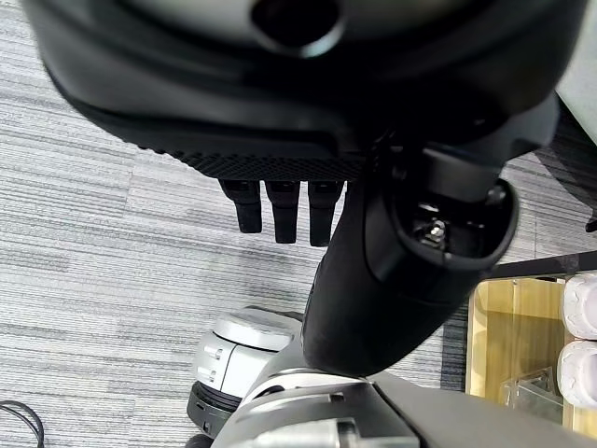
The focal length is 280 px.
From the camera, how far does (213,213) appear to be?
20.52 inches

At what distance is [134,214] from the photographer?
19.41 inches

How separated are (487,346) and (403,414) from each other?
0.529 meters

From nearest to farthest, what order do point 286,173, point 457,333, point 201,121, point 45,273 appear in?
1. point 201,121
2. point 286,173
3. point 45,273
4. point 457,333

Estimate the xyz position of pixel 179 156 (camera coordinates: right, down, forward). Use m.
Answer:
(-0.033, -0.019, 0.069)

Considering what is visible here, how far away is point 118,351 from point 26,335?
141 mm

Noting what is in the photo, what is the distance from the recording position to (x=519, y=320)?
0.525m

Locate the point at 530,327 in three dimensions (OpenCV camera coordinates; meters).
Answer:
(0.405, 0.172, 0.527)

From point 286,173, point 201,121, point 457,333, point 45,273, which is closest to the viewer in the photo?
point 201,121

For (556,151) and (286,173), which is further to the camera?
(556,151)

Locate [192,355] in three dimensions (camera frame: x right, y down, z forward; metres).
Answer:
(-0.210, 0.210, 0.493)

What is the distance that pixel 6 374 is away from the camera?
431 mm

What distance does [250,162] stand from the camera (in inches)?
2.82

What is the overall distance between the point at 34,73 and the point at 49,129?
0.346 feet

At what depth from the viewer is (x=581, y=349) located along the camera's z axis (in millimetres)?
331

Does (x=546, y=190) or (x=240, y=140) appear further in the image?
(x=546, y=190)

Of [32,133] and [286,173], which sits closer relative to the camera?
[286,173]

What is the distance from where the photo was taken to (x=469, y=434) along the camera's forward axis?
0.259 feet

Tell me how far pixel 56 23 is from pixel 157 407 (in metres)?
0.584

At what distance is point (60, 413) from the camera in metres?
0.442

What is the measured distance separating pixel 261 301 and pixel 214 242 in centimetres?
14.1

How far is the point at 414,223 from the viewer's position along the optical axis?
0.173 ft

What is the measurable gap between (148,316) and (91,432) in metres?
0.197
